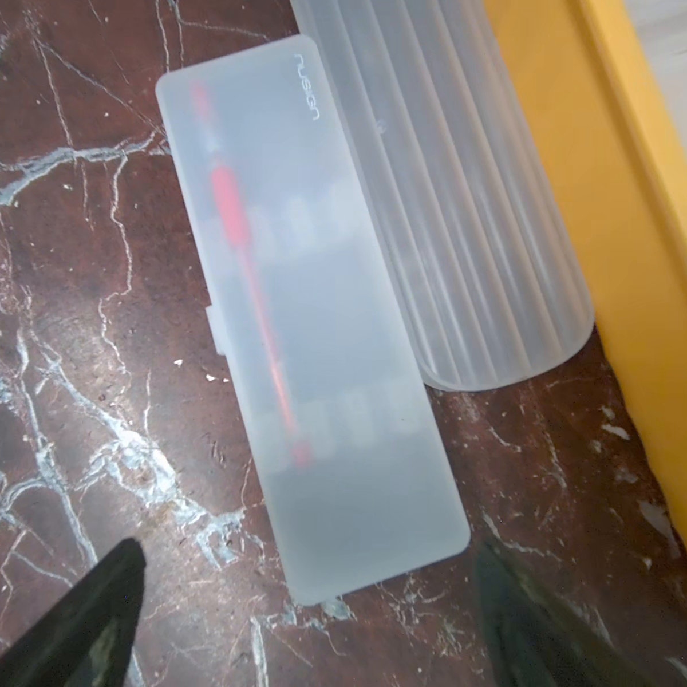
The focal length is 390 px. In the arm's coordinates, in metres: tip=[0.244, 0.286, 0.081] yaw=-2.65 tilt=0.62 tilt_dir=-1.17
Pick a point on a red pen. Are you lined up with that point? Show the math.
Red pen: at (243, 238)
Where the gripper would land if it went straight down: (301, 510)
Gap right in the picture ~ -0.024 m
Gap up in the picture ~ 0.096 m
Picture right, in the arm's axes = (cos(yaw), sin(yaw)) = (cos(-2.65), sin(-2.65)) = (-0.882, -0.472)
Picture up, in the arm's axes = (-sin(yaw), cos(yaw)) = (0.472, -0.882)
Move = gap right * picture right + gap up * picture up = -0.024 * (-0.882, -0.472) + 0.096 * (0.472, -0.882) = (0.066, -0.073) m
Goal = tip + move = (0.244, 0.286) + (0.066, -0.073) = (0.310, 0.213) m
Distance to move = sqrt(0.066**2 + (-0.073)**2) = 0.098 m
Lined up (within 0.02 m)? 0.098 >= 0.02, so no
